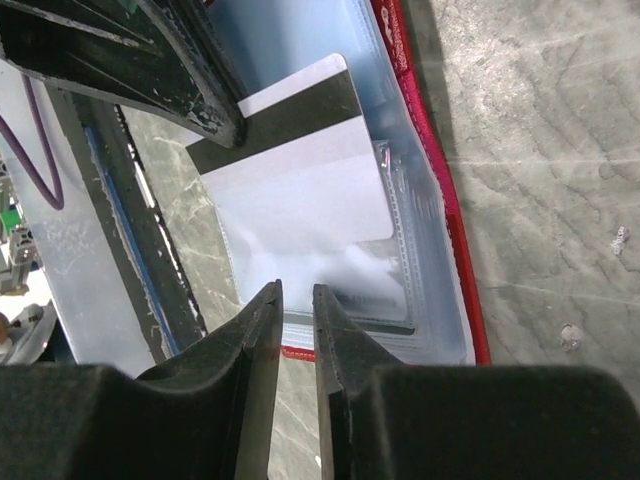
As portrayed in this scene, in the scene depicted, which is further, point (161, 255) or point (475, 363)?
point (161, 255)

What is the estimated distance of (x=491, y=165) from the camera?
121mm

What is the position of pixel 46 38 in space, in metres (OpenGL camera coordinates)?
(-0.091, 0.067, -0.141)

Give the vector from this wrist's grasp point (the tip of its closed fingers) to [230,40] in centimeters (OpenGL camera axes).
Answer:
(-2.5, 9.1, -0.7)

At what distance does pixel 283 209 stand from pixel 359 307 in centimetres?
4.4

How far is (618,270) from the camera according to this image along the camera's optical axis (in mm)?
105

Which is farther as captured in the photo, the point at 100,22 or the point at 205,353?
the point at 100,22

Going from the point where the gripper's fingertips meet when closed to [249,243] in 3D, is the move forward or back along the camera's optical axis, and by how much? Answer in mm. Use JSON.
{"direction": "forward", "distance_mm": 26}

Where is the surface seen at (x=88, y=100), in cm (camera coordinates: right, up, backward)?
(-18.0, 10.8, -33.1)

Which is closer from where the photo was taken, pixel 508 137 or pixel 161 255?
pixel 508 137

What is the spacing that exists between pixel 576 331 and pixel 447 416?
0.344 ft

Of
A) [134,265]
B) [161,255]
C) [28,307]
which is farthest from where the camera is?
[28,307]

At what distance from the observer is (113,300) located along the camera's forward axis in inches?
16.87

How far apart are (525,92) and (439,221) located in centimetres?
4.2

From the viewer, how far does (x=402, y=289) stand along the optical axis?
0.13 metres

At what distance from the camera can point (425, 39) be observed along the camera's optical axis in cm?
12.4

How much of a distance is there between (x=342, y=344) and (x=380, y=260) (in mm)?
49

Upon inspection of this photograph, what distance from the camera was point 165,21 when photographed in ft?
0.41

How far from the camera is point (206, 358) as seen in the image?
81mm

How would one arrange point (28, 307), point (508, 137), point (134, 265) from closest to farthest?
point (508, 137) → point (134, 265) → point (28, 307)

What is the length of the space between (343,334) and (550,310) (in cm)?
6.3

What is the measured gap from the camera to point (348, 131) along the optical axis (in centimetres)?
12.7

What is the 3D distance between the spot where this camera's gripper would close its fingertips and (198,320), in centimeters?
17.0

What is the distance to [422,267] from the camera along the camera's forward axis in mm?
130

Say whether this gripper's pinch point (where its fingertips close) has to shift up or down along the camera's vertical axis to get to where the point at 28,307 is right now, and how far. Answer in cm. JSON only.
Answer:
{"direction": "down", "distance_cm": 14.5}

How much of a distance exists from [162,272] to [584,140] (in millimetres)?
287

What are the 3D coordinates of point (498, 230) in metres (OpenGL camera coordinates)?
(0.051, 0.003, -0.125)
